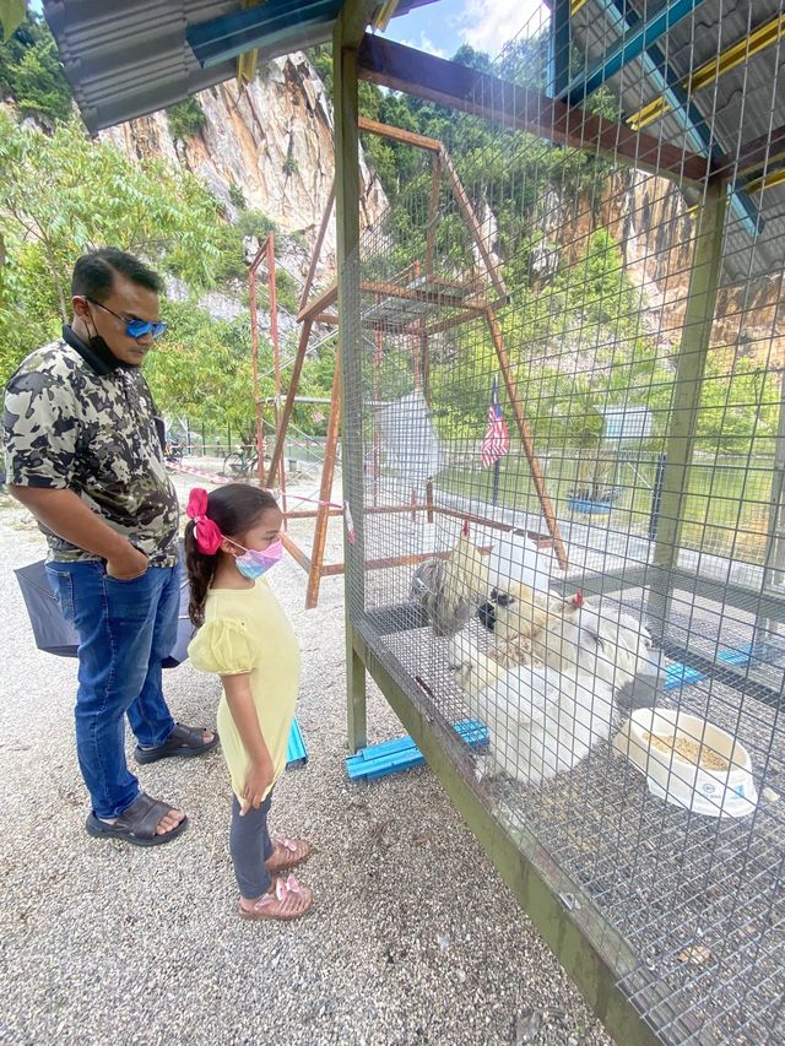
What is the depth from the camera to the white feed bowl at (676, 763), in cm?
117.5
